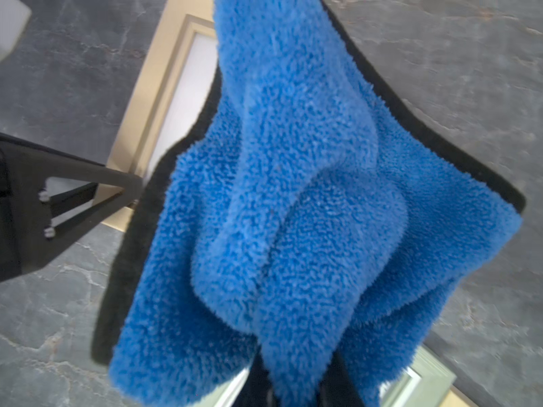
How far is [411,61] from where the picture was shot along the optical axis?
0.191 metres

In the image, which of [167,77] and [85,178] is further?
[167,77]

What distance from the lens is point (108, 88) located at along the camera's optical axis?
0.228m

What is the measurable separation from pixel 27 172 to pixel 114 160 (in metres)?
0.084

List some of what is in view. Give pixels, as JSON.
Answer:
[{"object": "cloth", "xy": [301, 212]}]

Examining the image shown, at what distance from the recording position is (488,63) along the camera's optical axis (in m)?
0.182

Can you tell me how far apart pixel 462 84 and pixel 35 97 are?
39.5 cm

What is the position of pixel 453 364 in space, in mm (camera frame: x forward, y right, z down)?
(173, 148, 121)

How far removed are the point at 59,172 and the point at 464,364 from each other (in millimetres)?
311

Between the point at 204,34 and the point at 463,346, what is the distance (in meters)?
0.329

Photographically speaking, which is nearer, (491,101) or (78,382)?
(491,101)

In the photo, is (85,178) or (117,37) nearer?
(85,178)

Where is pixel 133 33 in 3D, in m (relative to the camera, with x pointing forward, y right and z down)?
(0.228, -0.130, -0.151)

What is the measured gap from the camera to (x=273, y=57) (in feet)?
0.215

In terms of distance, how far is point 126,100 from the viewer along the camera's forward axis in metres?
0.225

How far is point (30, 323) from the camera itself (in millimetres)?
223

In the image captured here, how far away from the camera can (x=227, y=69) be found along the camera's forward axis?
71mm

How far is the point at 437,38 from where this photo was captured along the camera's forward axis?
7.44 inches
